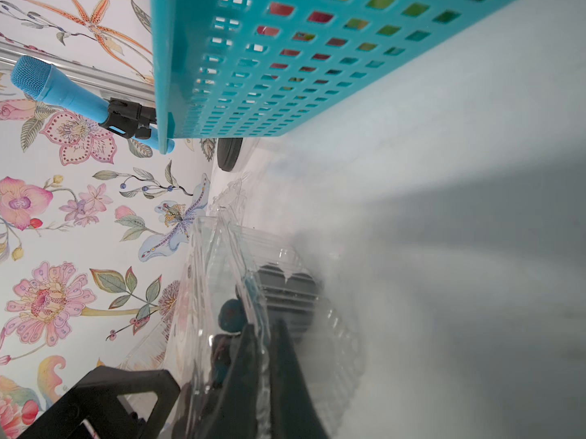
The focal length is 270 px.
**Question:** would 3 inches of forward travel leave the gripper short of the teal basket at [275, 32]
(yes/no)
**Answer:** No

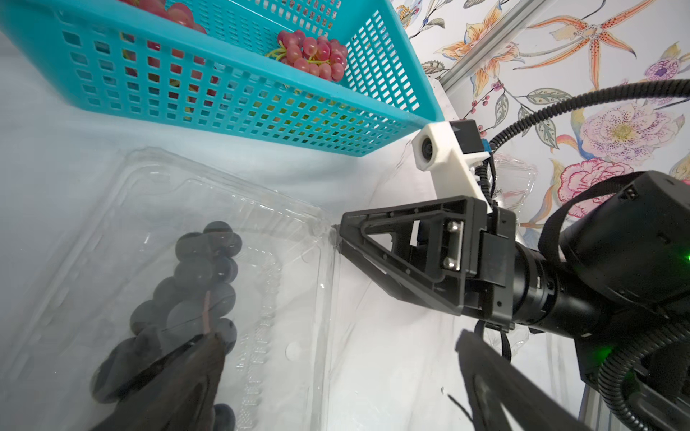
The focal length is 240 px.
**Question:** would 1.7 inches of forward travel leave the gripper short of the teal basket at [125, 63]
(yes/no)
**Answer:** Yes

